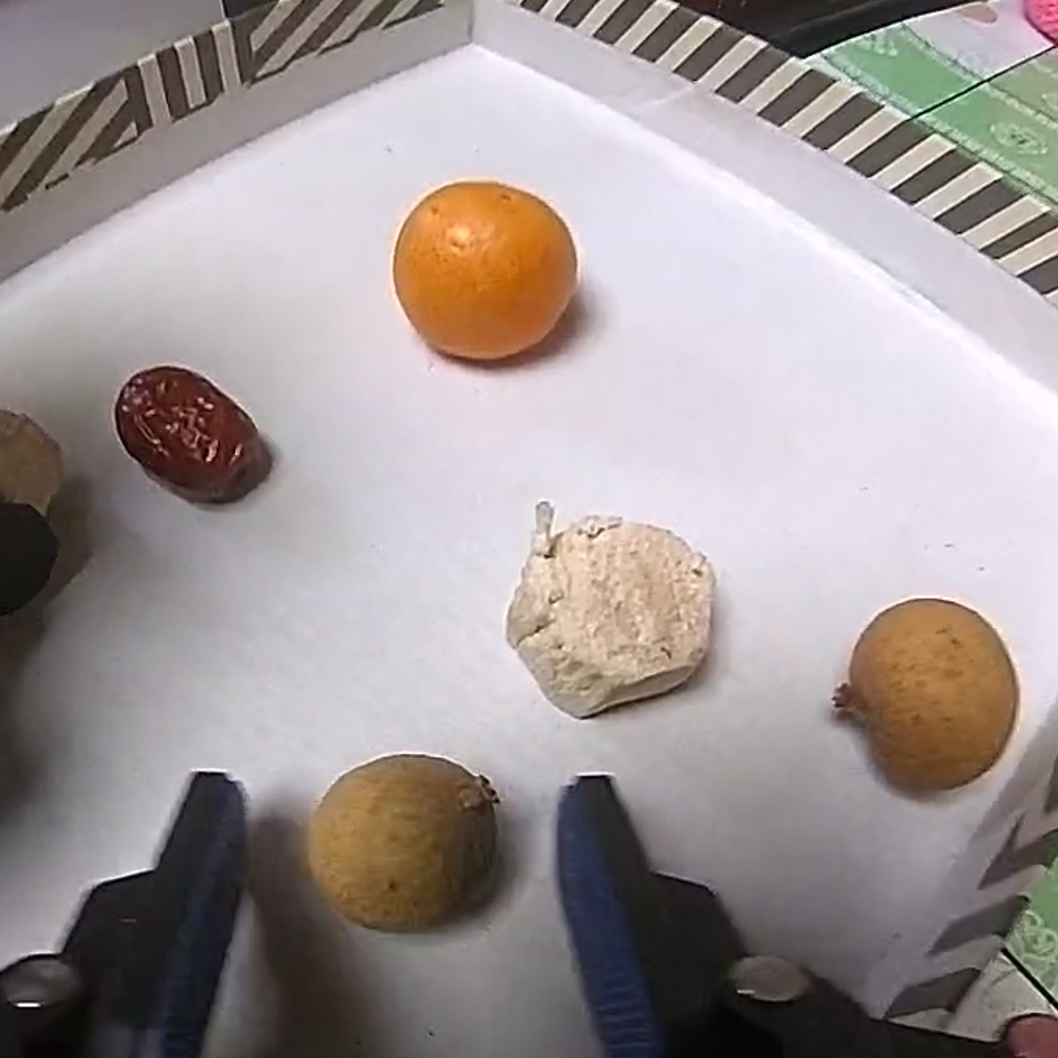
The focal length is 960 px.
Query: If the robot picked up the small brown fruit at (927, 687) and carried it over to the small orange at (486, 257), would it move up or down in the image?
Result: Up
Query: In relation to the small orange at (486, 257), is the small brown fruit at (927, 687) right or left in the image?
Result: Right
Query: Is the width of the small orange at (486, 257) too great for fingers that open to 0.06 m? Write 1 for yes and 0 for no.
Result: 0
